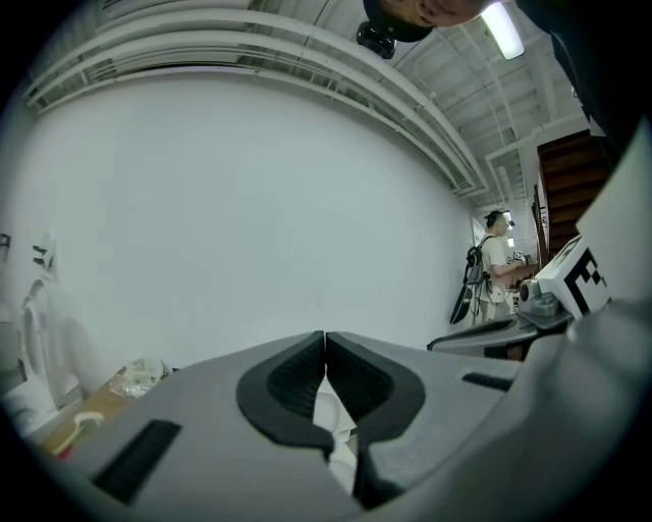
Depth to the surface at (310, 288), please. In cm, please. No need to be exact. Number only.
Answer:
76
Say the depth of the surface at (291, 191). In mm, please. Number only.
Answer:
768
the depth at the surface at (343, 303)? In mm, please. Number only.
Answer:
827
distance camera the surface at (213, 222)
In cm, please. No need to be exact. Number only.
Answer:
59
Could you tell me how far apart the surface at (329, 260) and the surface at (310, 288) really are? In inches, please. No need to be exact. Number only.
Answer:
7
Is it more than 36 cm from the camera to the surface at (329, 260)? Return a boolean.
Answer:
true
